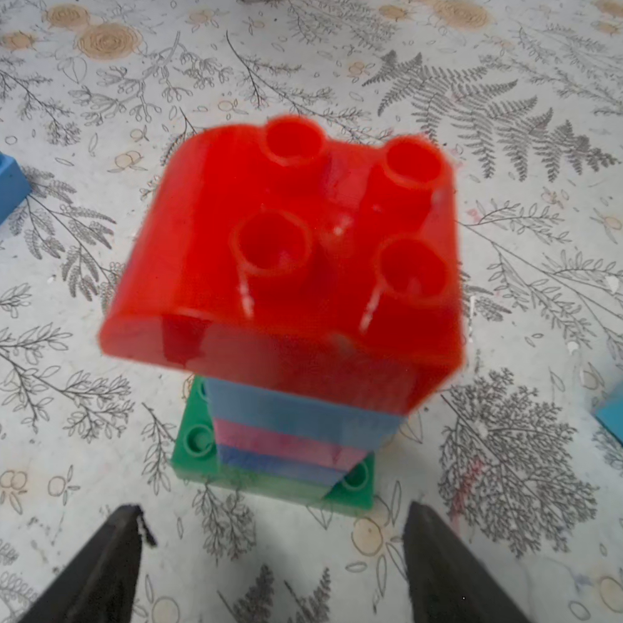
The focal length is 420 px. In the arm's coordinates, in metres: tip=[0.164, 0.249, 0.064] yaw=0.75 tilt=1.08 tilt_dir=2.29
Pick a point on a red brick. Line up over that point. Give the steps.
Red brick: at (288, 251)
Going straight down, the gripper lands at: (264, 553)
Gap right in the image ~ -0.004 m
Gap up in the image ~ 0.020 m
Image right, in the arm's axes = (cos(yaw), sin(yaw)) = (cos(0.75), sin(0.75)) = (0.732, 0.682)
Image up, in the arm's axes = (-sin(yaw), cos(yaw)) = (-0.682, 0.732)
Move = gap right * image right + gap up * image up = -0.004 * (0.732, 0.682) + 0.020 * (-0.682, 0.732) = (-0.017, 0.012) m
Target = tip + move = (0.164, 0.249) + (-0.017, 0.012) = (0.147, 0.261) m
Length of the move = sqrt((-0.017)**2 + 0.012**2) = 0.021 m
Lined up before moving (within 0.02 m)? 0.021 >= 0.02, so no
